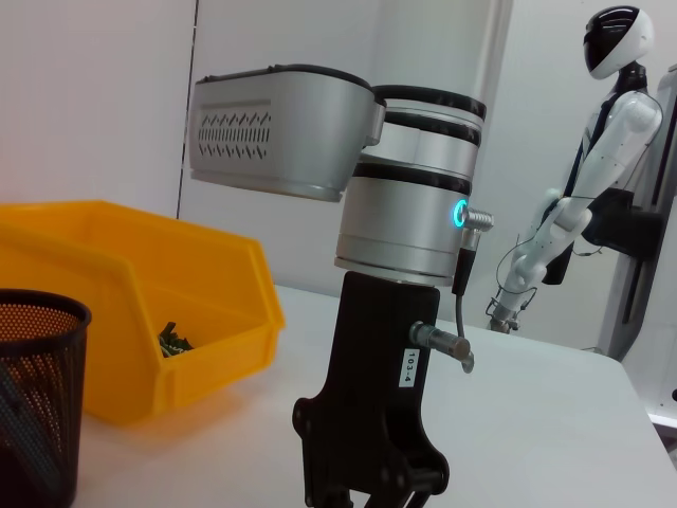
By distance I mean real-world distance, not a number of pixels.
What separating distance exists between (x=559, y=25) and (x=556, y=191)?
21.53 inches

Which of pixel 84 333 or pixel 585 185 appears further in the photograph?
pixel 585 185

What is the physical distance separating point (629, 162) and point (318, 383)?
1523 mm

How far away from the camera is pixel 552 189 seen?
2.070 m

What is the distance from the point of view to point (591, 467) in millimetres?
474

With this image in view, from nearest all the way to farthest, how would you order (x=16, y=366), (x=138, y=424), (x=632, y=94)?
(x=16, y=366) < (x=138, y=424) < (x=632, y=94)

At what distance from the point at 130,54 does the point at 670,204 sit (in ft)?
5.684

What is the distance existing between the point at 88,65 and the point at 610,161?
1.509 metres

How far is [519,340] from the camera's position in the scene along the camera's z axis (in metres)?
0.756

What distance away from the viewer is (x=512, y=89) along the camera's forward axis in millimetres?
2156

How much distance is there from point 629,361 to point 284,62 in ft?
5.246

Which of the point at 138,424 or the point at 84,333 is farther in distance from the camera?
the point at 138,424

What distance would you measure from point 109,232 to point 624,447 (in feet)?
1.526

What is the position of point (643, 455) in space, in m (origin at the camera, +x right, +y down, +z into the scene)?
(0.242, 0.154, 0.505)

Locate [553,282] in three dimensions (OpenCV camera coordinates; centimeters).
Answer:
(68.6, 7.7, 200.2)

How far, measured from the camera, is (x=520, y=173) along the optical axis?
218.0 cm

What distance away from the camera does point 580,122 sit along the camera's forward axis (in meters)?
2.112

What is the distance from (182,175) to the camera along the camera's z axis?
2.904ft

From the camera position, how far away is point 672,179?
1.947 m

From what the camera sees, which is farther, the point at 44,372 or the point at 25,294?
the point at 25,294

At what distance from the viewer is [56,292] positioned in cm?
43.3

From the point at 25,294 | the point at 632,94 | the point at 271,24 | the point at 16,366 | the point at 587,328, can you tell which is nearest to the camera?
the point at 16,366

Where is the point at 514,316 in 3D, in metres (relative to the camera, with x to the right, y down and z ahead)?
(0.570, 0.187, 2.015)
